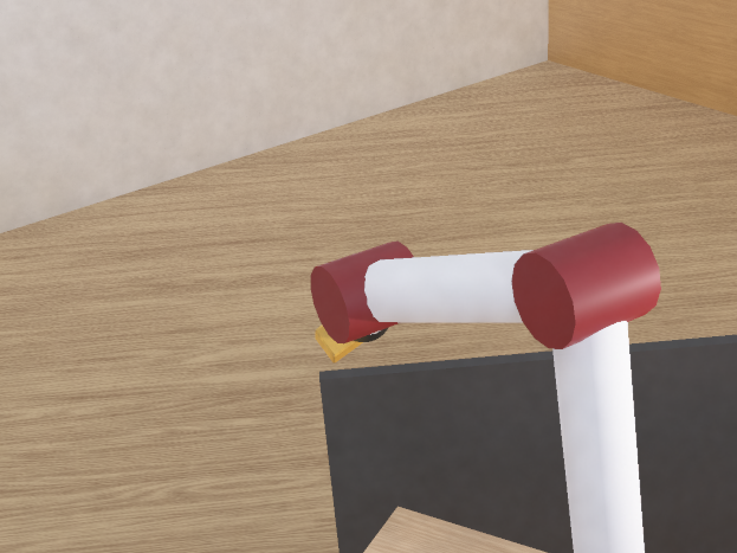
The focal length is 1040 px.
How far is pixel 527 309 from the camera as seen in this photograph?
2.707 feet

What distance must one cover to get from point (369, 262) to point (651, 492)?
73.7cm

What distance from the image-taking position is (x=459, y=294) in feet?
2.902

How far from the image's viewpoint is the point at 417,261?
94.7 cm

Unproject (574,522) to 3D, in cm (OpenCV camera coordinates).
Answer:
(17.6, 21.0, 88.6)

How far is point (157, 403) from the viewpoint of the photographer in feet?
9.359

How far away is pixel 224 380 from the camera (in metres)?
2.924

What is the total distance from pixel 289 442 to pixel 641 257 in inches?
76.96

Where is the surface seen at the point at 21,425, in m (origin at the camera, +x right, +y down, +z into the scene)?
(-0.923, 0.397, 2.808)

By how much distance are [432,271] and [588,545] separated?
268 millimetres

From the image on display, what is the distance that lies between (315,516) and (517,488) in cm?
100.4

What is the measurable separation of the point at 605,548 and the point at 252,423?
1942mm

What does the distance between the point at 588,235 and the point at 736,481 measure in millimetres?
856

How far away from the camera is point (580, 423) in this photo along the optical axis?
0.835 meters

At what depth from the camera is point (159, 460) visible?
263.5 centimetres

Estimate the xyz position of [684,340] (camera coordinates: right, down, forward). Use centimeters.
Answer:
(42.9, 8.7, 140.6)

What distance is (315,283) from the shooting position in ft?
3.345

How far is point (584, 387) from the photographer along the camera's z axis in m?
0.821
